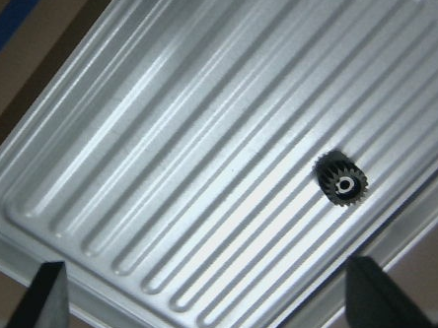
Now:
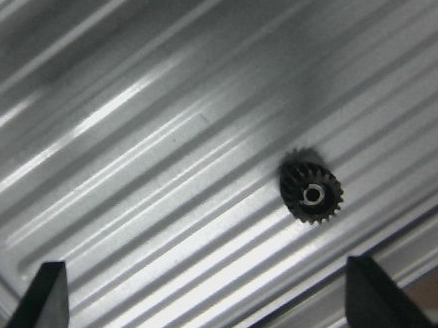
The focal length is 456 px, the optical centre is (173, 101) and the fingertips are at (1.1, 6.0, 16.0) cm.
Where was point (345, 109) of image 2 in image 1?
[354, 116]
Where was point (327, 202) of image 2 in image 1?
[356, 188]
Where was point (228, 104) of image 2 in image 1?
[266, 135]
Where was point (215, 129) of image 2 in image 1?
[261, 154]
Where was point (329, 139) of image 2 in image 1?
[348, 140]
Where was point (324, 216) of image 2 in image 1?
[356, 198]
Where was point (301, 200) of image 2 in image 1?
[336, 191]
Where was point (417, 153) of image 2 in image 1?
[417, 133]
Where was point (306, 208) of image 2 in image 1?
[341, 195]
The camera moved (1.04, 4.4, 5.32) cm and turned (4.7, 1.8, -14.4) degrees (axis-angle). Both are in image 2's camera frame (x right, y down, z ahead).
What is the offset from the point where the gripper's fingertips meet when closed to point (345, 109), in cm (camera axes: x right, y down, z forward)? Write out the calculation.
In image 1: (354, 116)
Lens distortion: small
Without the rotation = (354, 116) rotated by (-4.7, -1.8, 14.4) degrees = (325, 196)
Parallax in y = 196 - 109 = 87 px
Pixels from centre = 196 - 101 = 95 px
Depth = (focal length × move down - pixels from centre × move ahead) / parallax = (456 × 4.4 - 95 × 5.32) / 87 = (2006.4 - 505.4) / 87 = 1501 / 87 = 17.3 cm
Right of the camera = (x - centre x) × depth / focal length = (345 - 173) × 17.3 / 456 = 6.5 cm
Down from the camera = (y - centre y) × depth / focal length = (109 - 101) × 17.3 / 456 = 0.3 cm
Offset = (right, down, depth) - fingertips = (6.5, 0.3, 17.3) - (1.1, 6.0, 16.0) = (5.4, -5.7, 1.3) cm
If I closed now, would that point be between the fingertips? no
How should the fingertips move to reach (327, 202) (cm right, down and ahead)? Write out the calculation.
In image 1: (356, 188)
Lens distortion: small
Without the rotation = (356, 188) rotated by (-4.7, -1.8, 14.4) degrees = (311, 268)
Parallax in y = 268 - 202 = 66 px
Pixels from centre = 268 - 101 = 167 px
Depth = (focal length × move down - pixels from centre × move ahead) / parallax = (456 × 4.4 - 167 × 5.32) / 66 = (2006.4 - 888.44) / 66 = 1117.96 / 66 = 16.9 cm
Right of the camera = (x - centre x) × depth / focal length = (327 - 173) × 16.9 / 456 = 5.7 cm
Down from the camera = (y - centre y) × depth / focal length = (202 - 101) × 16.9 / 456 = 3.7 cm
Offset = (right, down, depth) - fingertips = (5.7, 3.7, 16.9) - (1.1, 6.0, 16.0) = (4.6, -2.3, 0.9) cm
If I closed now, would that point be between the fingertips? no
